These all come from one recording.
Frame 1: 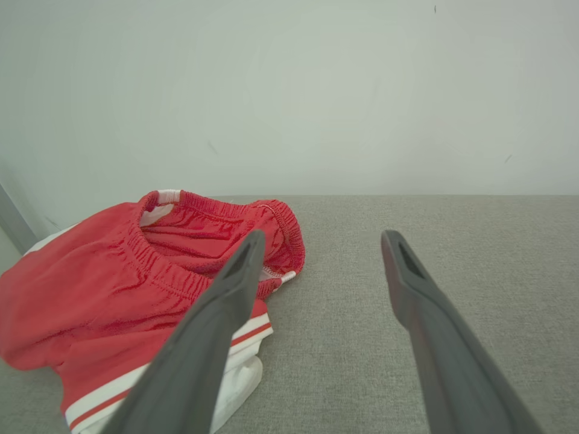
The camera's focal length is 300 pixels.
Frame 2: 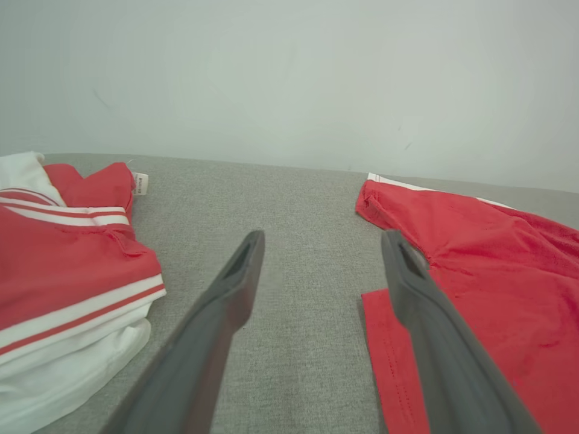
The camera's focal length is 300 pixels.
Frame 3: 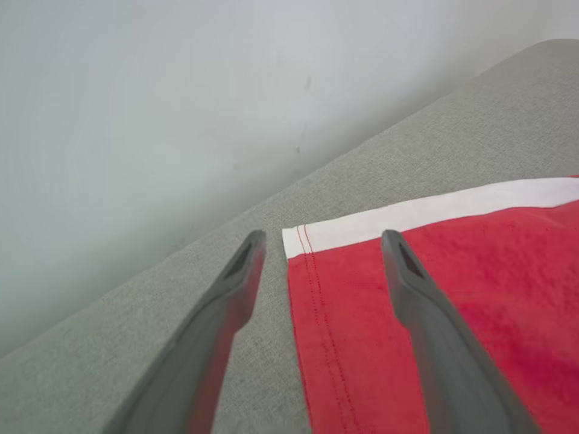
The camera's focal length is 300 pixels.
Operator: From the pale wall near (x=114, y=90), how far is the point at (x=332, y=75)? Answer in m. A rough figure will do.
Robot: approximately 0.22 m
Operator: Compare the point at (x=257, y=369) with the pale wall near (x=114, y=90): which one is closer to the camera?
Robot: the point at (x=257, y=369)
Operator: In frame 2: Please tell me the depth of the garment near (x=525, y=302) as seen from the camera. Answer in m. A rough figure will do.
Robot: approximately 0.25 m
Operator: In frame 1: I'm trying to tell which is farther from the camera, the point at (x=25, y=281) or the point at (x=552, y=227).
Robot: the point at (x=552, y=227)
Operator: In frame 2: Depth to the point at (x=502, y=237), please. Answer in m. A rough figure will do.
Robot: approximately 0.29 m
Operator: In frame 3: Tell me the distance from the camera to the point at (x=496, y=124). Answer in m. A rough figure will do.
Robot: approximately 0.26 m
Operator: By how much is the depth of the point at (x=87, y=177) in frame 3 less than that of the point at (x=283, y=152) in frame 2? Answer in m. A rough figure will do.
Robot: 0.32 m
